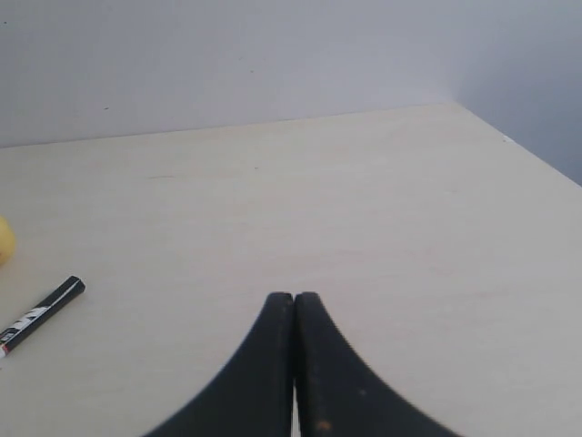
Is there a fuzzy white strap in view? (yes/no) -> no
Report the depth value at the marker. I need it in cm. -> The camera is 34.1 cm from the marker.
